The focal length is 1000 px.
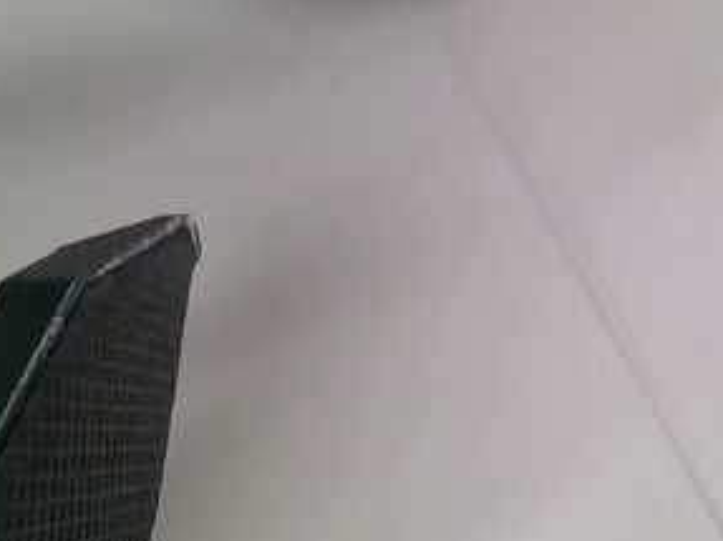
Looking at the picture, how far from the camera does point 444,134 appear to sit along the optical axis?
8.14 inches

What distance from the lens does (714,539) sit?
21.6 cm

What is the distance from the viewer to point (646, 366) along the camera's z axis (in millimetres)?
224

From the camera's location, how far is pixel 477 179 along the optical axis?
210 mm

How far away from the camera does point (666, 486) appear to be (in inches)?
8.42

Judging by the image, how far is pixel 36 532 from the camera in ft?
0.22

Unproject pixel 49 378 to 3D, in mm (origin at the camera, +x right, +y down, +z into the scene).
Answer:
(-21, 7, 68)

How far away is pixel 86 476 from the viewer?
0.240 feet

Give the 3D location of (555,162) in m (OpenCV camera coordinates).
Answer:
(0.045, -0.025, 0.229)

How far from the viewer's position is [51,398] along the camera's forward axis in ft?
0.22

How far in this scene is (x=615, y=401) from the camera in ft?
0.70
